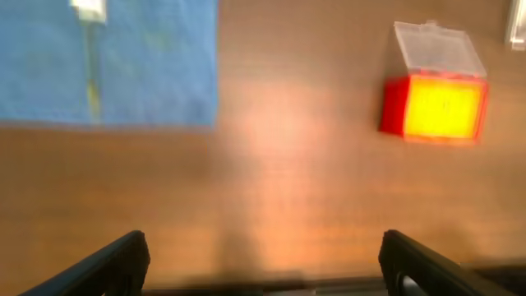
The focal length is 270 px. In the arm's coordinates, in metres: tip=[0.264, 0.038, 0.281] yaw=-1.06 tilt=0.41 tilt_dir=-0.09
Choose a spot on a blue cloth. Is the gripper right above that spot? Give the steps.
Blue cloth: pixel (154, 39)
Spot straight below the gripper: (221, 147)
Error right in the image ≈ -0.087 m
Error up in the image ≈ 0.146 m
Image right, in the arm's axes = (cos(yaw), sin(yaw)) = (cos(-1.06), sin(-1.06)) = (0.489, -0.872)
Image up, in the arm's axes = (-sin(yaw), cos(yaw)) = (0.872, 0.489)
Move = error right × image right + error up × image up = -0.087 × (0.489, -0.872) + 0.146 × (0.872, 0.489) = (0.085, 0.147) m
Target = tip + move = (0.264, 0.038) + (0.085, 0.147) = (0.349, 0.185) m
Length of the move = √(0.085² + 0.147²) = 0.170 m
Lined up (within 0.02 m)? 0.170 ≥ 0.02, so no
